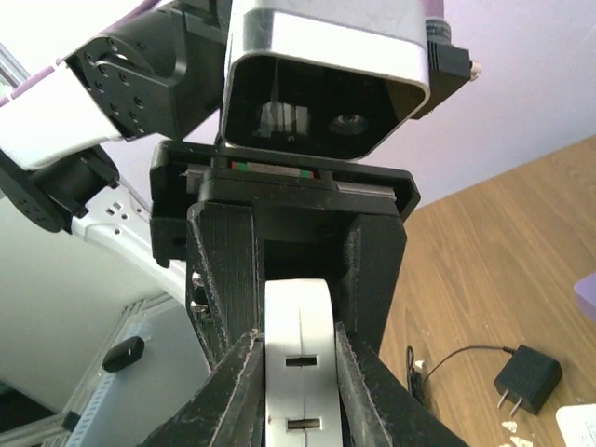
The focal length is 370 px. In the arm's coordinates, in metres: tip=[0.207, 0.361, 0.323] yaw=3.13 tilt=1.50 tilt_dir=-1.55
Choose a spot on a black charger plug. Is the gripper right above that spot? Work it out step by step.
Black charger plug: pixel (526, 382)
Going straight down, the gripper lands at: (301, 350)
Gap right in the image ≈ 0.081 m
Gap up in the image ≈ 0.138 m (as if seen from straight overhead; perspective puts the point's pixel below the landing spot)
Image right, in the arm's axes = (cos(yaw), sin(yaw)) = (cos(3.13), sin(3.13)) = (-1.000, 0.012)
Image up, in the arm's axes = (-sin(yaw), cos(yaw)) = (-0.012, -1.000)
Move = gap right × image right + gap up × image up = 0.081 × (-1.000, 0.012) + 0.138 × (-0.012, -1.000) = (-0.083, -0.137) m
New position = tip + move = (0.207, 0.361) + (-0.083, -0.137) = (0.124, 0.224) m
Length of the move = √((-0.083)² + (-0.137)²) = 0.160 m
Lined up (within 0.02 m)? 0.160 ≥ 0.02, so no
